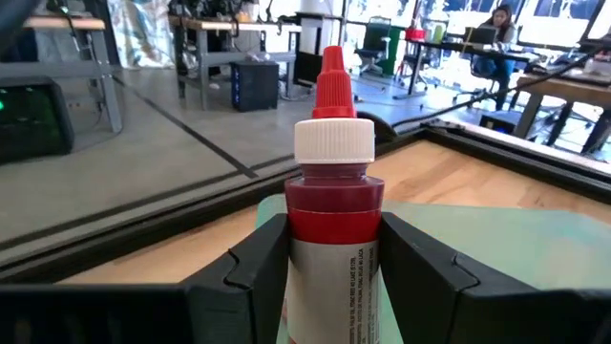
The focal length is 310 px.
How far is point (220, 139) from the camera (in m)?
2.533
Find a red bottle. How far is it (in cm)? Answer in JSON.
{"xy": [334, 197], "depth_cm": 9.0}
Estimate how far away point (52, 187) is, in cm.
174.4
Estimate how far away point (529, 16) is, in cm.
365.2
